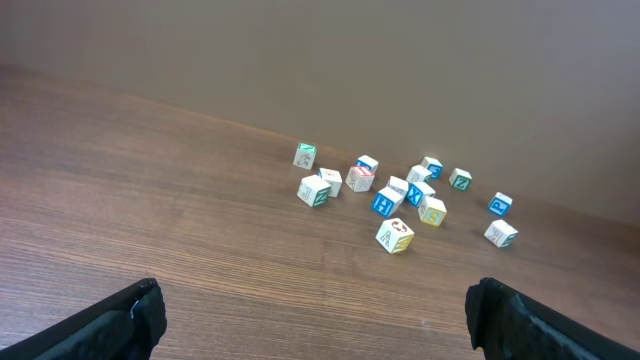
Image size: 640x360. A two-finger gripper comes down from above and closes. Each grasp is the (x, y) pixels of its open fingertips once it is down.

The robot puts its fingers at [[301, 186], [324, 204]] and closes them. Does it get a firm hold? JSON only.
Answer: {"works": true}

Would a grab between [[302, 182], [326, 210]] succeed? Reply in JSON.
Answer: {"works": true}

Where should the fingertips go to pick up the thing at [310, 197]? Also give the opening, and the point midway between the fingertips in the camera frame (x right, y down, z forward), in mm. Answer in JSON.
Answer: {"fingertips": [[293, 181], [329, 211]], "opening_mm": 73, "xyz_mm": [-14, 21, 448]}

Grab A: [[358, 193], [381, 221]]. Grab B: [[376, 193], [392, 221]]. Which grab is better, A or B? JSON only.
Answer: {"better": "B", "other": "slips"}

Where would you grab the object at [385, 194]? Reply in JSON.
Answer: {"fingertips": [[367, 197], [404, 214]]}

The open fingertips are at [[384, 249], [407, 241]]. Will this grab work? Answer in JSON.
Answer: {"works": true}

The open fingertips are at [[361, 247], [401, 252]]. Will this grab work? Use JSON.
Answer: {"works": false, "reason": "finger_hits_object"}

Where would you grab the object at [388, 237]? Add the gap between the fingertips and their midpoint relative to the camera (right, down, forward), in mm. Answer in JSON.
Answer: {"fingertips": [[373, 221], [411, 263]], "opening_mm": 78, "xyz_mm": [90, 77, 414]}

